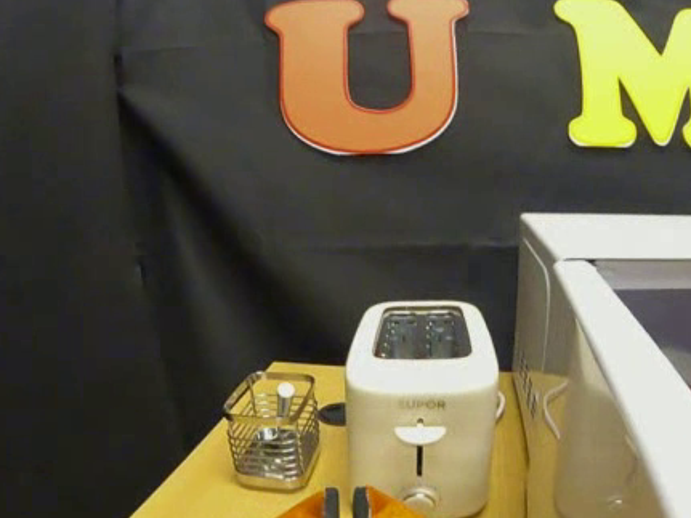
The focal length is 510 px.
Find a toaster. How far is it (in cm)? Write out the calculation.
Pixel: (420, 409)
Endpoints: (348, 411), (502, 411)
Apparent size = 502 - 348 = 154 px
True size ~ 11.7 cm
Distance = focal length * true size / apparent size = 510 * 11.7 / 154 = 38.7 cm
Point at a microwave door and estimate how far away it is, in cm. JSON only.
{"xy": [678, 459], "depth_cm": 11.5}
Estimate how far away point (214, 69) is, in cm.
72.1
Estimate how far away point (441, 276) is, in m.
0.753
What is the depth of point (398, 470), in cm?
37.6
